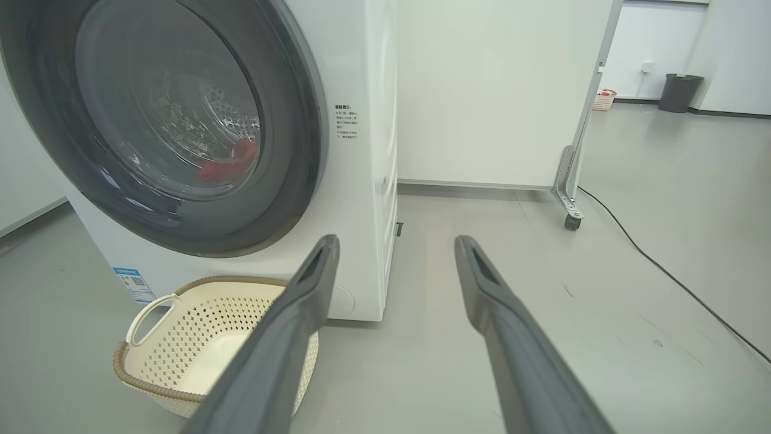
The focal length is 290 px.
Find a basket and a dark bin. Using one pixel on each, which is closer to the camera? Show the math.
Basket: pixel (170, 365), depth: about 51.2 cm
Dark bin: pixel (681, 86), depth: about 249.1 cm
Compare the depths: 51.2 < 249.1
Closer: basket
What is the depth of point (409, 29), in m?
0.849
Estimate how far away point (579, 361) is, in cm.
56.9
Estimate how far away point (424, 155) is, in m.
1.048
